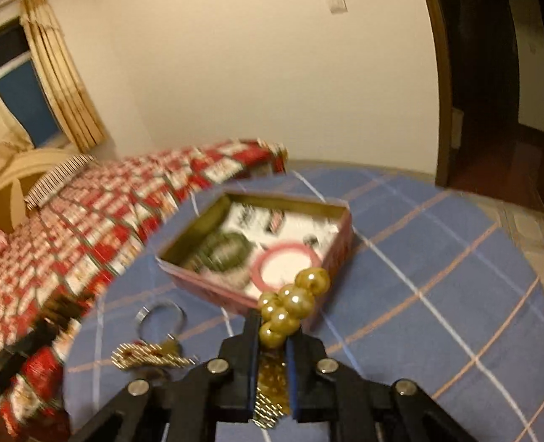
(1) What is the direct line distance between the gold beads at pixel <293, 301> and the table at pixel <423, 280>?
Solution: The gold beads at pixel <293, 301> and the table at pixel <423, 280> sit about 19.7 cm from each other.
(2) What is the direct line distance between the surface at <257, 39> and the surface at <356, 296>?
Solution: The surface at <257, 39> and the surface at <356, 296> sit about 151.4 cm from each other.
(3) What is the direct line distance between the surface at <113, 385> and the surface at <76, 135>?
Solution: The surface at <113, 385> and the surface at <76, 135> sit about 220.6 cm from each other.
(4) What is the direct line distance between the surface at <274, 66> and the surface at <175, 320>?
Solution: The surface at <274, 66> and the surface at <175, 320> sit about 145.3 cm from each other.
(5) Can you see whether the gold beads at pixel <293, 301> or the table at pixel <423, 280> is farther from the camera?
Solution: Of the pair the gold beads at pixel <293, 301> and the table at pixel <423, 280>, the one farther out is the table.
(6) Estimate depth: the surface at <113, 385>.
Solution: The surface at <113, 385> appears at a camera distance of 20.2 cm.
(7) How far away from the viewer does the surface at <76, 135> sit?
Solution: The camera's distance to the surface at <76, 135> comes out to 159.7 cm.
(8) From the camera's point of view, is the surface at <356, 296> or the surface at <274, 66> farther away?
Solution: Depth comparison of the surface at <274, 66> and the surface at <356, 296>: the farther is the surface at <274, 66>.
